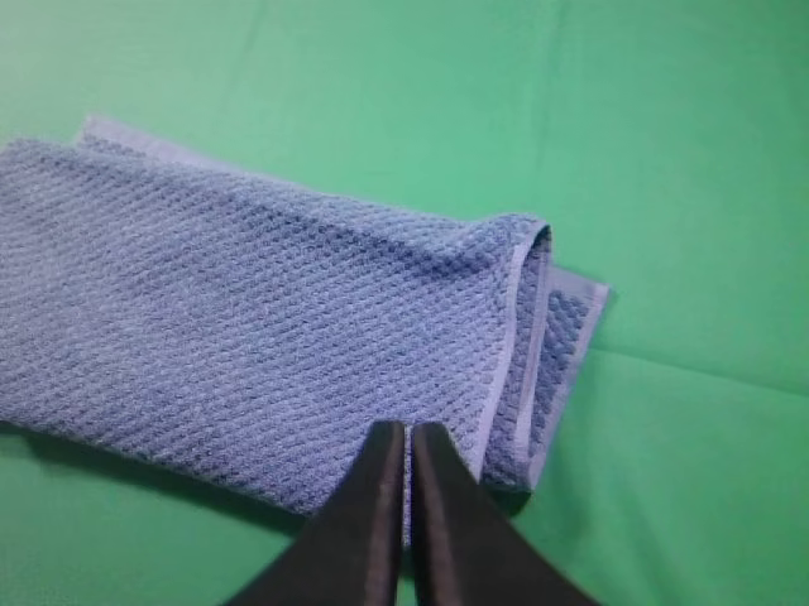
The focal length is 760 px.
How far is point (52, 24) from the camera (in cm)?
66.2
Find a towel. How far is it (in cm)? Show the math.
Location: (254, 303)
Endpoints: (242, 493), (311, 191)
Span in the image = √((311 − 242)² + (493 − 191)²) = 310 px
True span ≈ 19.9 cm
Distance = focal length × true span / span in the image = 760 × 19.9 / 310 = 48.8 cm
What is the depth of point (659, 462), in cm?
43.8
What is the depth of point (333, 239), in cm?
48.9
